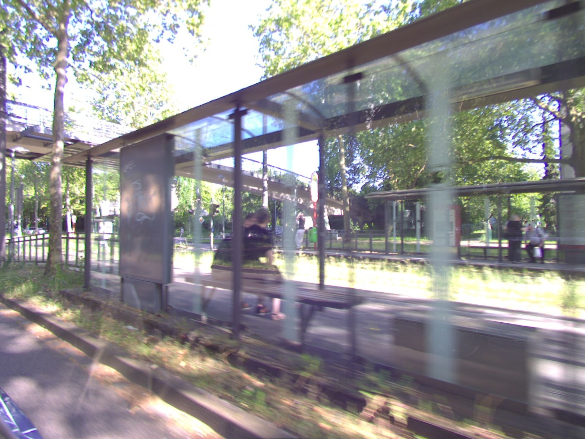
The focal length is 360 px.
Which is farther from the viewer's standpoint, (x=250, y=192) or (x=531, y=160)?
(x=531, y=160)

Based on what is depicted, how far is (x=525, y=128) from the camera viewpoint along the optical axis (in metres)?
20.6

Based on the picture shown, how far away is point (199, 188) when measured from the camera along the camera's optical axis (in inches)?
163

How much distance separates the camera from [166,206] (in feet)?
14.8

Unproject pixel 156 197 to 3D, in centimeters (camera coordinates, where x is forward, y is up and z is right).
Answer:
(464, 27, -174)

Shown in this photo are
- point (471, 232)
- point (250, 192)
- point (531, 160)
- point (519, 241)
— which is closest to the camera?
point (471, 232)

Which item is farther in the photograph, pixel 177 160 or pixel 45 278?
pixel 45 278

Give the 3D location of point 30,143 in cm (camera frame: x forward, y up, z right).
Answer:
(1696, 347, -1228)

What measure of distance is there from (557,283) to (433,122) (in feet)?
28.0

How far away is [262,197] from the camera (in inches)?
139

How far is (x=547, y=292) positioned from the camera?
705cm

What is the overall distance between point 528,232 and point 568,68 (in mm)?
11717

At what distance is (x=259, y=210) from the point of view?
3.90m

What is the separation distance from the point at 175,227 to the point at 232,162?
1500 mm

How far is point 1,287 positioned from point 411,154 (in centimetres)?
2218

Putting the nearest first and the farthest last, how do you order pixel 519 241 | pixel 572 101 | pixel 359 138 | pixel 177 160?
pixel 572 101
pixel 359 138
pixel 177 160
pixel 519 241

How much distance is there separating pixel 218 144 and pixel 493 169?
44838 mm

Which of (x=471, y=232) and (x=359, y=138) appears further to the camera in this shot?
(x=359, y=138)

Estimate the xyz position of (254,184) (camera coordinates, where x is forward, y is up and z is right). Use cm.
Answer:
(349, 33, -36)

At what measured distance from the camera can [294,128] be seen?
3.23 m

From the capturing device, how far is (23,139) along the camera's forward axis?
1599cm

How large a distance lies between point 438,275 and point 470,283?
8.44ft

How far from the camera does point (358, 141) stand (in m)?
2.74
